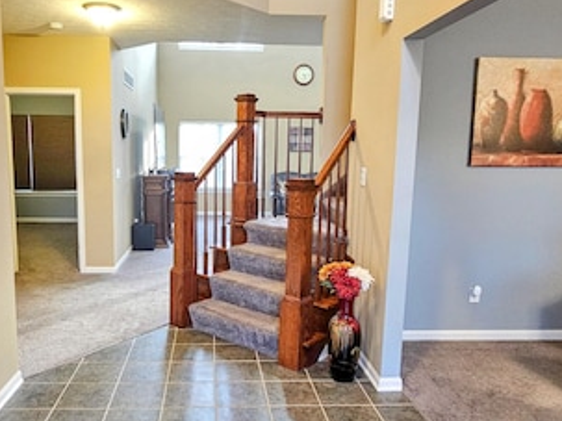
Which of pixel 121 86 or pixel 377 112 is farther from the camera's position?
pixel 121 86

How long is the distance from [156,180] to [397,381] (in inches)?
197

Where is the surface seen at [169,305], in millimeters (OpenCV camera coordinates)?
(-990, 834, 4152)

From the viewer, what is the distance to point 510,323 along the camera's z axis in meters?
3.93

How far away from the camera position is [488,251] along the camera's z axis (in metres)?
3.86

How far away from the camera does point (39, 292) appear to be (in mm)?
4733

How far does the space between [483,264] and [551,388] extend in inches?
39.4

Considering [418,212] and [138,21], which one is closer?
[418,212]

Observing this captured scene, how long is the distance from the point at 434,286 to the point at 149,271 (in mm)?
3323

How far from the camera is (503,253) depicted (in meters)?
3.87

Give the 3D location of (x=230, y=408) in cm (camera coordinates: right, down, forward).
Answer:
(-29, 112, 267)

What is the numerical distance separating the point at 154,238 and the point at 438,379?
4773 millimetres

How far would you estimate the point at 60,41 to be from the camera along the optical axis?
17.3 ft

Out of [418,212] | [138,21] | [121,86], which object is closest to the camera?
[418,212]

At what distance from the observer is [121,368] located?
3089 mm

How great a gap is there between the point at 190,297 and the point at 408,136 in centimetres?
213

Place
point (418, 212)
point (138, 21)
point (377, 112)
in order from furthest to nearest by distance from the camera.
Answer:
1. point (138, 21)
2. point (418, 212)
3. point (377, 112)

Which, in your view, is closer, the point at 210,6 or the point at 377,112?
the point at 377,112

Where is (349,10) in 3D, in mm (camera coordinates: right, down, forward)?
(595, -1808, 4571)

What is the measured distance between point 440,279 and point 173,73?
757cm

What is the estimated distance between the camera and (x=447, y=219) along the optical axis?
3.79 meters

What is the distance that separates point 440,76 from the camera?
3.66 metres

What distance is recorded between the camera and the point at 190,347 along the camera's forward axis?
3.47m
